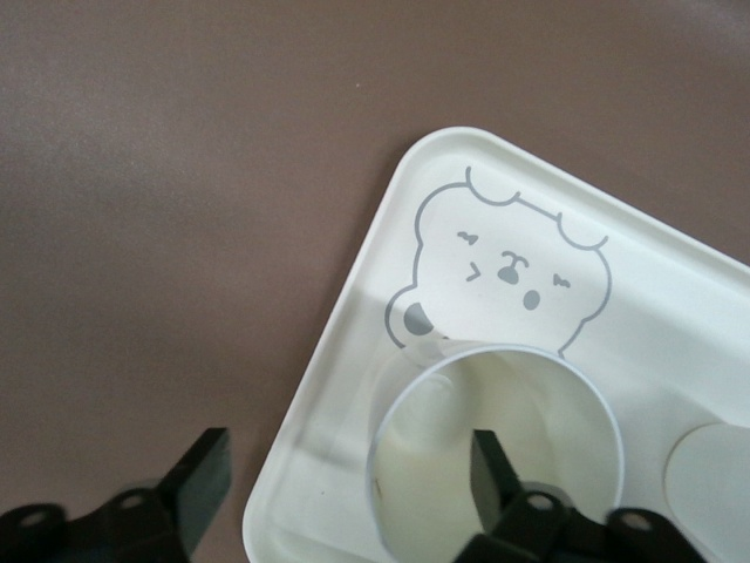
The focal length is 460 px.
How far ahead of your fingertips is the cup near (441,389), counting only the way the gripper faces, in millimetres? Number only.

42

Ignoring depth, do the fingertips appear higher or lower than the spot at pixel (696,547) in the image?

Higher.

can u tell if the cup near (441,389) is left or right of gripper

right

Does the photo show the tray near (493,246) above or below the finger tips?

Above.

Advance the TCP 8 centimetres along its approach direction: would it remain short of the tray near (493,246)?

No.

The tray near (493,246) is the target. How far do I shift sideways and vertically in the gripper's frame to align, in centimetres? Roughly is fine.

right by 6, up by 8

